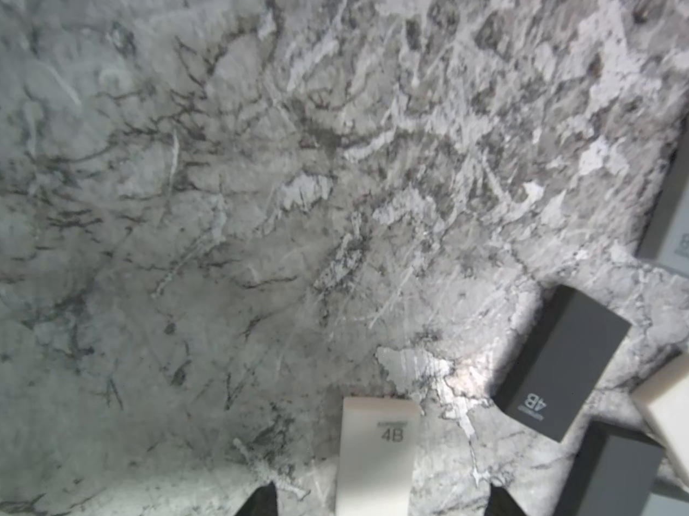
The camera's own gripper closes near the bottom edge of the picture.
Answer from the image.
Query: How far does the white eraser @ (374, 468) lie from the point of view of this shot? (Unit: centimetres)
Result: 11.8 cm
